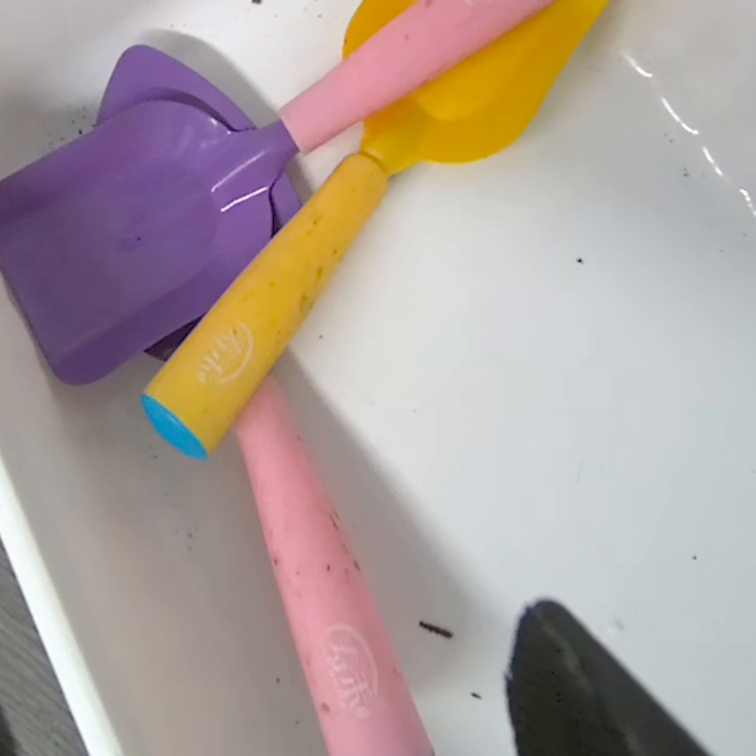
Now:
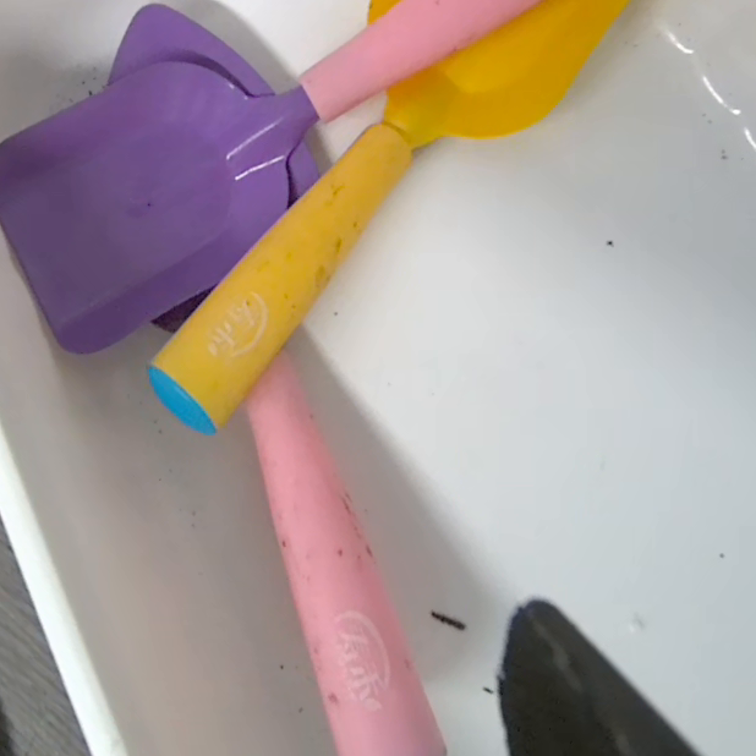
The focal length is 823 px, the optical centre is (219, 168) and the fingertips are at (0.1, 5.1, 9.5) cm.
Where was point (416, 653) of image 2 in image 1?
[404, 662]
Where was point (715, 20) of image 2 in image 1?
[671, 45]
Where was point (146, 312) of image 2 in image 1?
[138, 342]
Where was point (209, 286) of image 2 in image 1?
[198, 316]
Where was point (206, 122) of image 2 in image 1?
[191, 157]
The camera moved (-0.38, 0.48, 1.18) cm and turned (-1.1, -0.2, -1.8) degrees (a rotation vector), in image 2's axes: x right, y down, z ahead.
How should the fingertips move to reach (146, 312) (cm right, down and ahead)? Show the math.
In image 1: (138, 342)
Lens distortion: small, but non-square pixels can throw off triangulation
Depth by eye ≈ 23.9 cm
Right of the camera ≈ -2.1 cm
Down from the camera ≈ 3.9 cm
From the fingertips = (right, down, depth) - fingertips = (-2.1, 3.9, 23.9) - (0.1, 5.1, 9.5) = (-2.2, -1.2, 14.4) cm
Between the fingers? no
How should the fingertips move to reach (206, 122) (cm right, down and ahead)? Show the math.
In image 1: (191, 157)
Lens distortion: small, but non-square pixels can throw off triangulation
Depth by eye ≈ 25.3 cm
Right of the camera = (x - centre x) · depth / focal length = (206 - 219) · 25.3 / 823 = -0.4 cm
Down from the camera = (y - centre y) · depth / focal length = (122 - 168) · 25.3 / 823 = -1.4 cm
From the fingertips = (right, down, depth) - fingertips = (-0.4, -1.4, 25.3) - (0.1, 5.1, 9.5) = (-0.5, -6.5, 15.8) cm
Between the fingers? no
